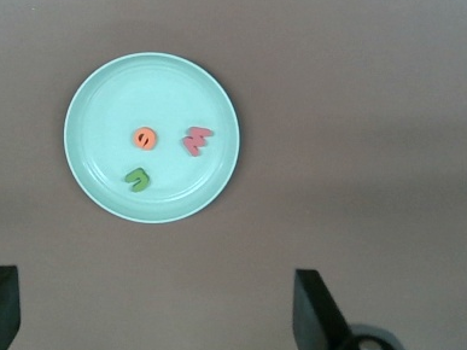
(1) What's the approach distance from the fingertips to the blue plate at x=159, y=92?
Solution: About 37.6cm, forward only.
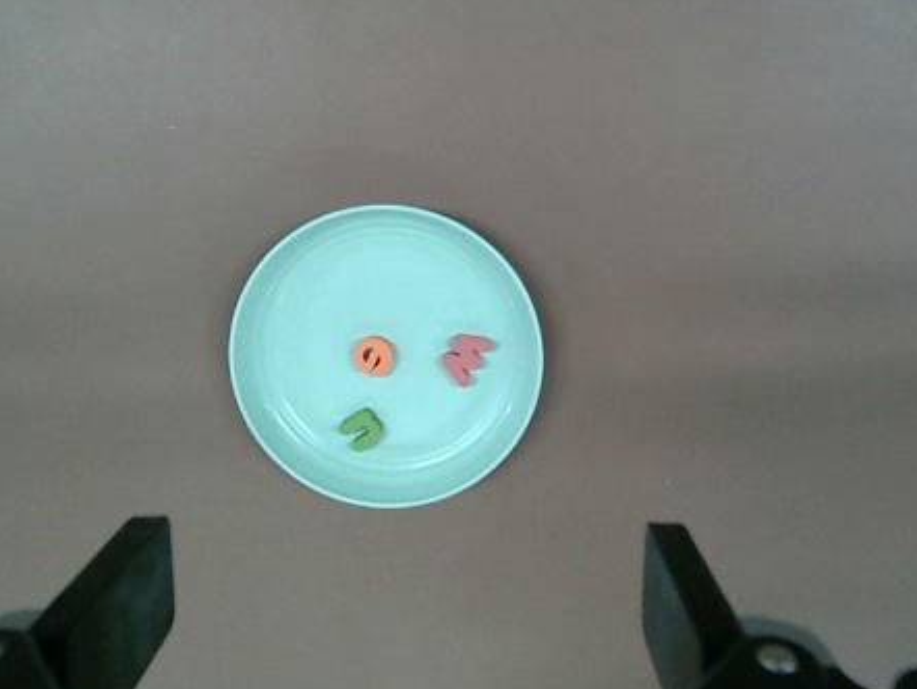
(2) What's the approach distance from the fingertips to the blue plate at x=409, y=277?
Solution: About 35.2cm, forward only.
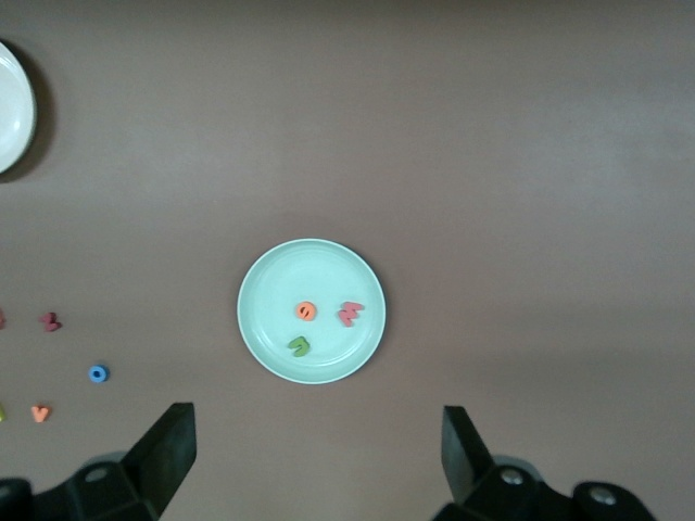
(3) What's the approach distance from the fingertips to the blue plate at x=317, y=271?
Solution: About 40.8cm, forward only.
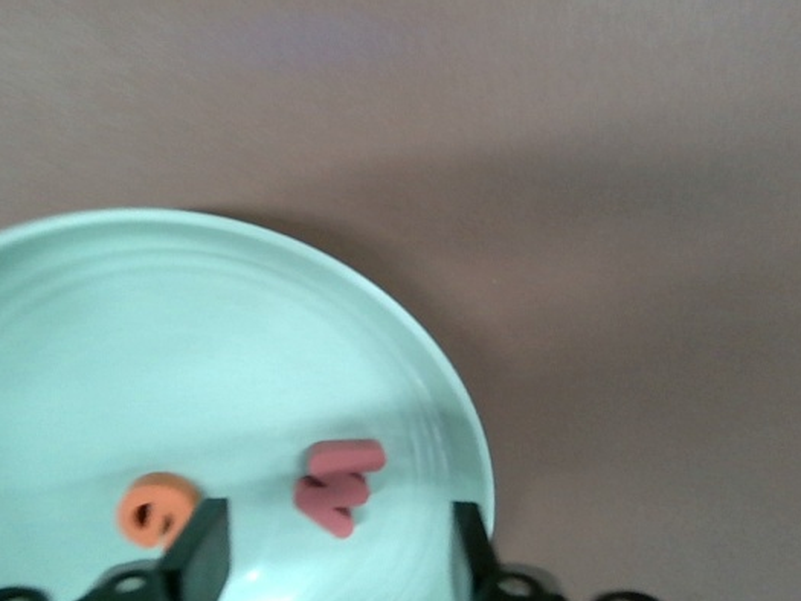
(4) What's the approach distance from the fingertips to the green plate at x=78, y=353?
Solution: About 2.0cm, forward only.
